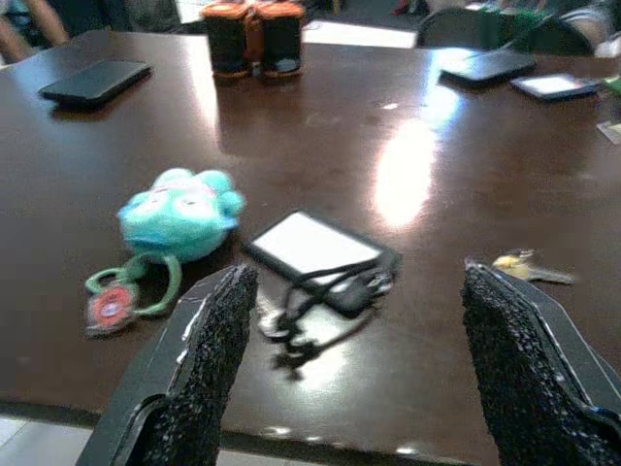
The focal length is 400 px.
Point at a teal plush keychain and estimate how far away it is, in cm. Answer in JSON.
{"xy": [176, 222], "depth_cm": 25.4}
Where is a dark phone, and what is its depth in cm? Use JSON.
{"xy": [93, 86], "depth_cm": 51.2}
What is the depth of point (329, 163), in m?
0.400
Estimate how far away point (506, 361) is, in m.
0.082
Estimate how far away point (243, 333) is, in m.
0.103
